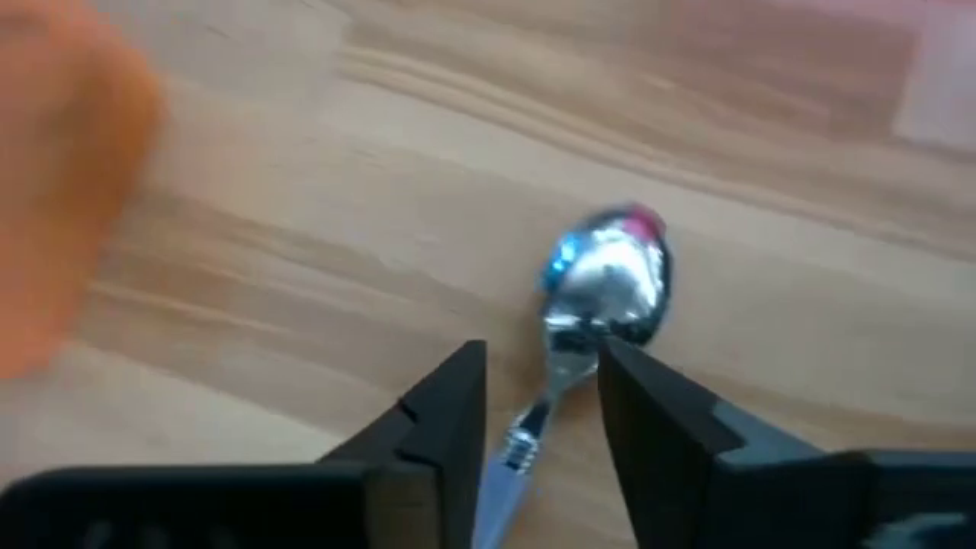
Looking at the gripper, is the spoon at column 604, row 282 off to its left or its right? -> Right.
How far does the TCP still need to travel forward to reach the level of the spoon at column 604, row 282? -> 34 mm.
